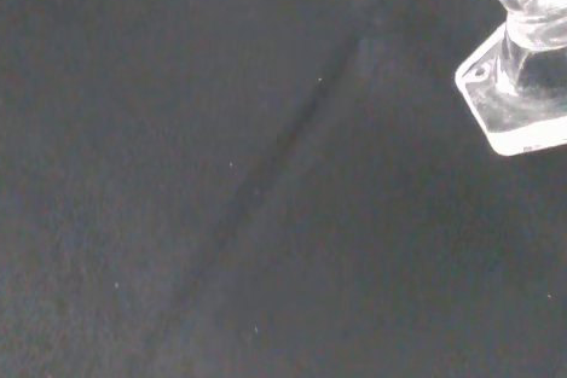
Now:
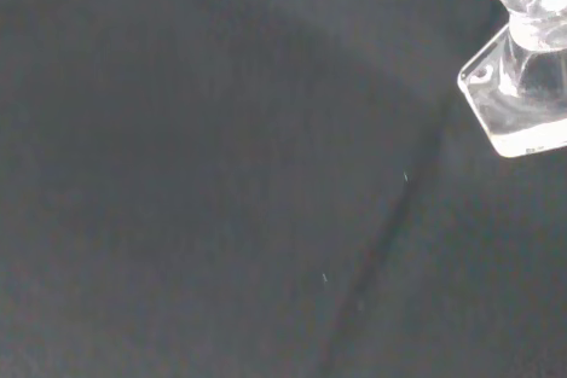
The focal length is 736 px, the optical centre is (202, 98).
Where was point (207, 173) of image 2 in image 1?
[137, 48]
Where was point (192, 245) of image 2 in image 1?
[112, 120]
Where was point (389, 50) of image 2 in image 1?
out of view
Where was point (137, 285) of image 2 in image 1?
[50, 154]
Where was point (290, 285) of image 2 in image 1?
[199, 168]
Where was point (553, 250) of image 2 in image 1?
[425, 159]
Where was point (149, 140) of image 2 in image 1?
[82, 4]
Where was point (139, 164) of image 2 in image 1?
[69, 29]
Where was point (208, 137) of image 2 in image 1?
[144, 10]
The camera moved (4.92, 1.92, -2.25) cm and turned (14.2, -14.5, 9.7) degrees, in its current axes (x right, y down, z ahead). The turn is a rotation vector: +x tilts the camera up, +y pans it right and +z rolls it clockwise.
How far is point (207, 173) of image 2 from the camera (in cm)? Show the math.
In image 1: (137, 48)
Lens distortion: small
With the camera's turn undone = (137, 48) rotated by (-14.2, 14.5, -9.7) degrees = (333, 228)
Disparity in x = 333 - 207 = 126 px
Pixels from centre = 333 - 202 = 131 px
Depth = (focal length * move right - pixels from centre * move ahead) / disparity = (736 * 4.92 - 131 * (-2.25)) / 126 = (3621.12 - (-294.75)) / 126 = 3915.87 / 126 = 31.1 cm
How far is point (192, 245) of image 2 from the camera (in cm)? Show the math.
In image 1: (112, 120)
Lens distortion: small
With the camera's turn undone = (112, 120) rotated by (-14.2, 14.5, -9.7) degrees = (321, 308)
Disparity in x = 321 - 192 = 129 px
Pixels from centre = 321 - 202 = 119 px
Depth = (focal length * move right - pixels from centre * move ahead) / disparity = (736 * 4.92 - 119 * (-2.25)) / 129 = (3621.12 - (-267.75)) / 129 = 3888.87 / 129 = 30.1 cm
